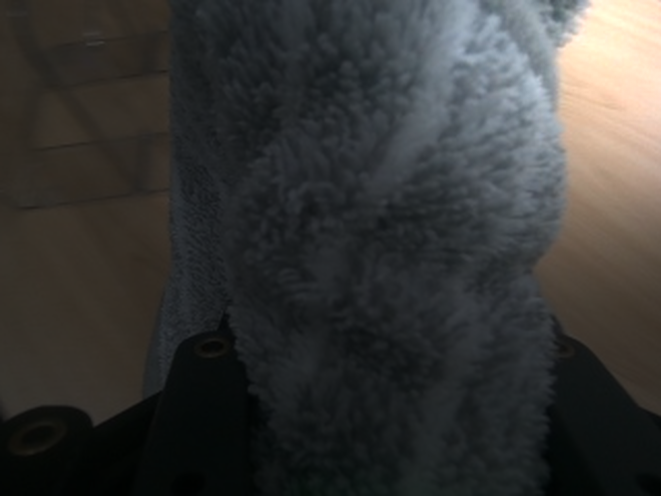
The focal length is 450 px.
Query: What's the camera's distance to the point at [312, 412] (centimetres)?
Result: Approximately 6.4 cm.
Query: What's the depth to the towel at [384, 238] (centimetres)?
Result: Approximately 6.4 cm.
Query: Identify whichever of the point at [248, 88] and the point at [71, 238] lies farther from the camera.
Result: The point at [71, 238].
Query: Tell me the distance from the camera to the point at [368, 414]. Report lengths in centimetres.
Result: Approximately 6.2 cm.
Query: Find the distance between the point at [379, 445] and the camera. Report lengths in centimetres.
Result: Approximately 6.2 cm.
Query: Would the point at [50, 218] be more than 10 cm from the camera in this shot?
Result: Yes.
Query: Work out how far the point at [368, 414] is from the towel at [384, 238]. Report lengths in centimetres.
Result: Approximately 2.4 cm.
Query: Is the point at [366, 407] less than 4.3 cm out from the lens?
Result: No.
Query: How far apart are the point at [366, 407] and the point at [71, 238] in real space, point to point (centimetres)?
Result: Approximately 26.0 cm.
